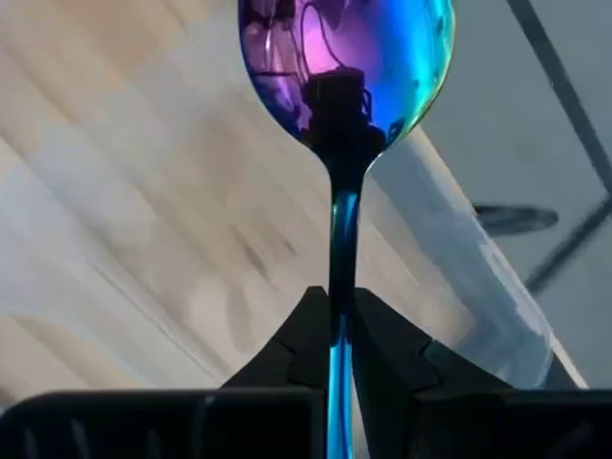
Prompt: Point (525, 106) closer than 200 centimeters to the lens?
Response: yes

Prompt: What depth does the camera see the iridescent spoon at (344, 77) at? Roughly is fine.
Response: It's roughly 8 centimeters from the lens.

Prompt: Report the depth value at point (54, 138). Roughly is fine.
Response: Estimated at 19 centimeters.

Prompt: Estimate the camera's range to point (346, 310). Roughly is fine.
Response: Around 10 centimeters.

